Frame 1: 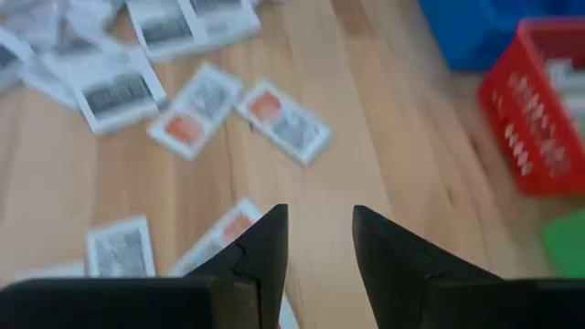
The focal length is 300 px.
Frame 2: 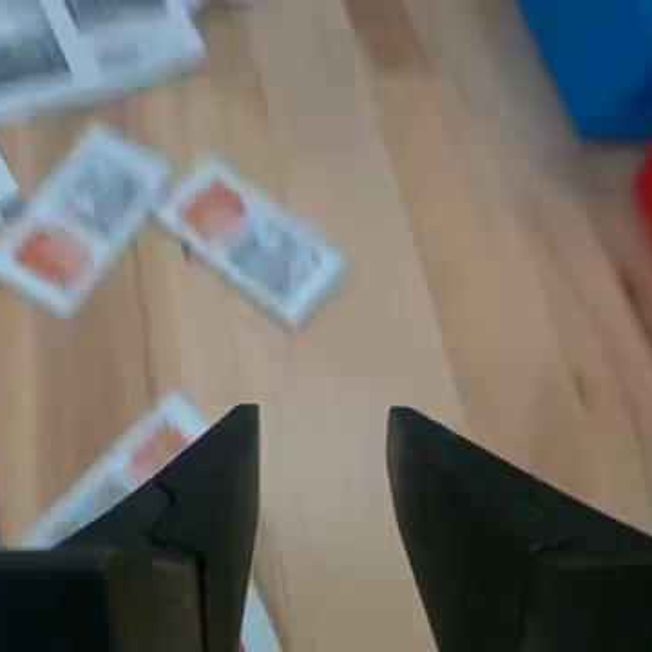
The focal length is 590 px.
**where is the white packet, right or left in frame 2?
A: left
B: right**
A

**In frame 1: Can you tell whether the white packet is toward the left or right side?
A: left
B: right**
A

